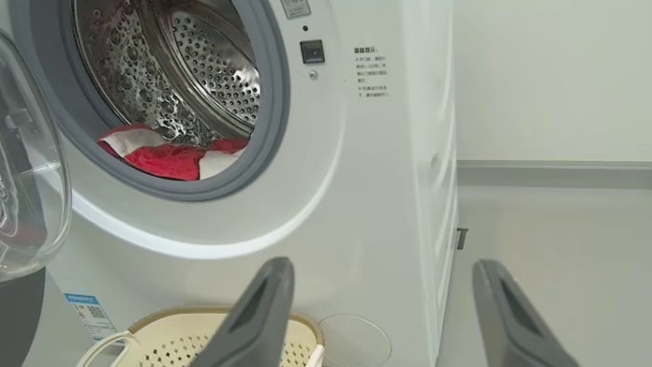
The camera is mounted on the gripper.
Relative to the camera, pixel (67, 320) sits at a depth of 0.926 m.
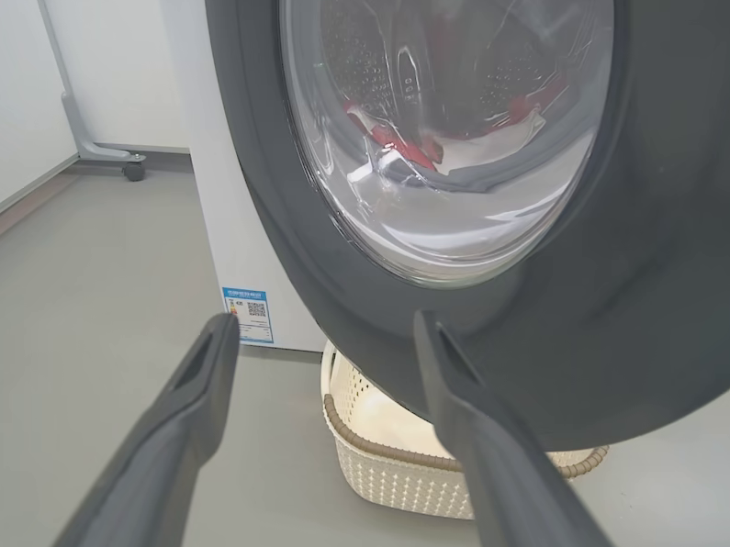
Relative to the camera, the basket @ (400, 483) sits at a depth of 0.439 m.
